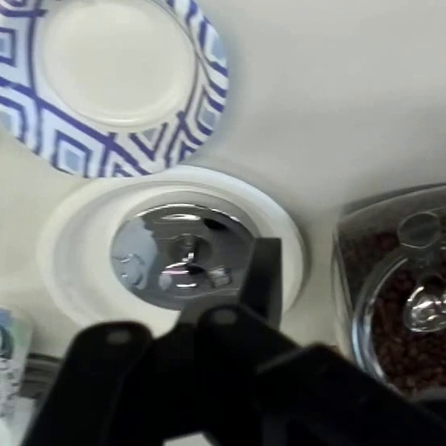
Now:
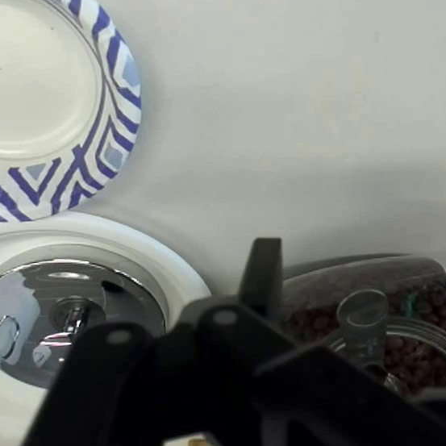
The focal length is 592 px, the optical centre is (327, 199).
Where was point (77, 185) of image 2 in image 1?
[183, 143]
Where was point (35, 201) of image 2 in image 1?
[152, 158]
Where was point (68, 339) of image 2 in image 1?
[184, 269]
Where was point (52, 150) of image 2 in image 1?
[161, 116]
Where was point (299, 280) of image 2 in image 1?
[367, 210]
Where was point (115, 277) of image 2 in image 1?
[217, 216]
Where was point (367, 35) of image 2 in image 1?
out of view
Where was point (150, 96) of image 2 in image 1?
[235, 64]
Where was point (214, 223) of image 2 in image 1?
[294, 166]
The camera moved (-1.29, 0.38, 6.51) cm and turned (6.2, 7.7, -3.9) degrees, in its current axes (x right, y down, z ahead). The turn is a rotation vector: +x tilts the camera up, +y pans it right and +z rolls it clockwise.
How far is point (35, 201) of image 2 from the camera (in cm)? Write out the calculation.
Same point in image 1: (152, 158)
Lens distortion: small
Corrected for the turn = (152, 158) rotated by (-6.2, -7.7, 3.9) degrees = (63, 207)
Parallax in x = 63 - 35 = 28 px
Pixels from centre = 63 - 327 = -264 px
Depth = (focal length · move right - pixels from centre · move ahead) / parallax = (592 · (-1.29) - (-264) · 6.51) / 28 = (-763.68 - (-1718.64)) / 28 = 954.96 / 28 = 34.1 cm
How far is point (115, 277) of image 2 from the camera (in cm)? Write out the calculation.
Same point in image 1: (217, 216)
Lens distortion: small
Corrected for the turn = (217, 216) rotated by (-6.2, -7.7, 3.9) degrees = (128, 272)
Parallax in x = 128 - 115 = 13 px
Pixels from centre = 128 - 327 = -199 px
Depth = (focal length · move right - pixels from centre · move ahead) / parallax = (592 · (-1.29) - (-199) · 6.51) / 13 = (-763.68 - (-1295.49)) / 13 = 531.81 / 13 = 40.9 cm
